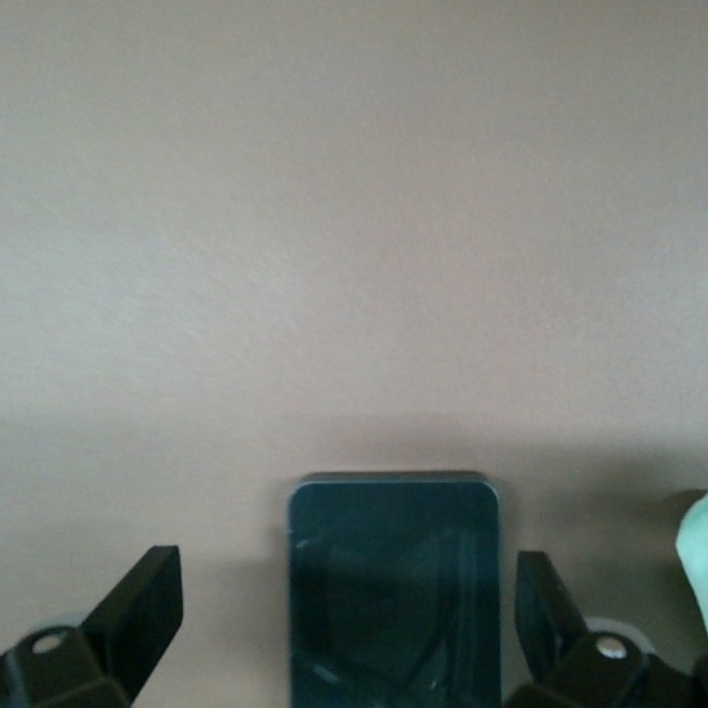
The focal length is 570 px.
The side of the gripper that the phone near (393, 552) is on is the right.
